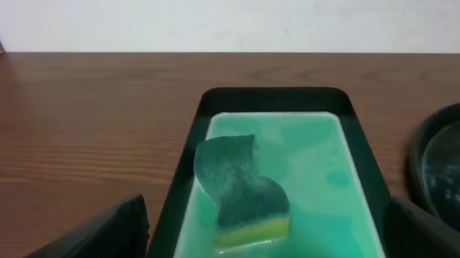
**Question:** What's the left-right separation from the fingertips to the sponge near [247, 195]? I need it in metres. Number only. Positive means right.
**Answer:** -0.015

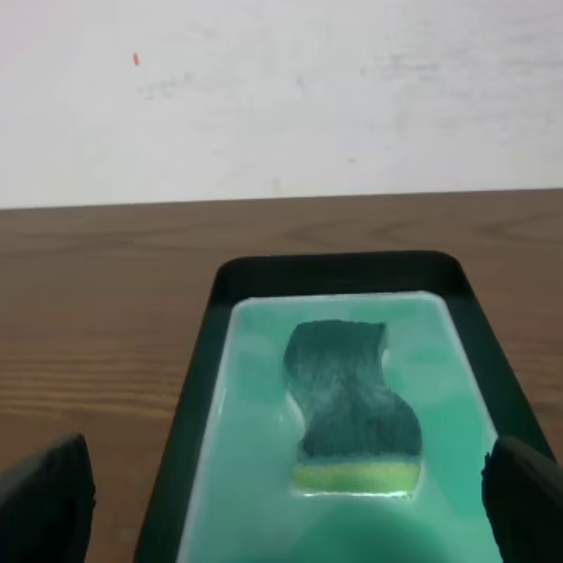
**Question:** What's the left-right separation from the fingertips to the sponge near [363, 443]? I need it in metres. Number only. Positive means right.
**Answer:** +0.043

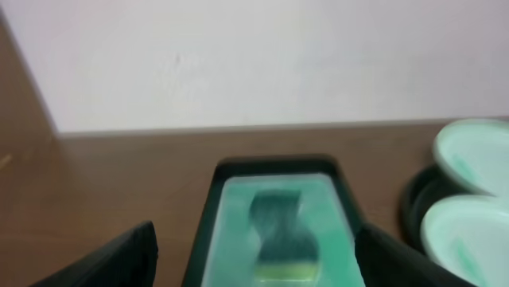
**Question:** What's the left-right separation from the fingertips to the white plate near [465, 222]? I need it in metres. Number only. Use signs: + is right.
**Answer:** +0.260

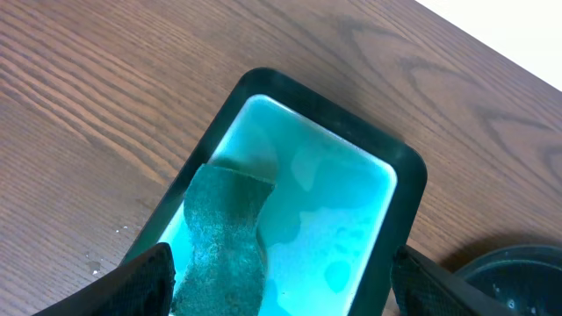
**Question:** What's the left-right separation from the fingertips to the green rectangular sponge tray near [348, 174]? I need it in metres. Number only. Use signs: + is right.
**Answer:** +0.063

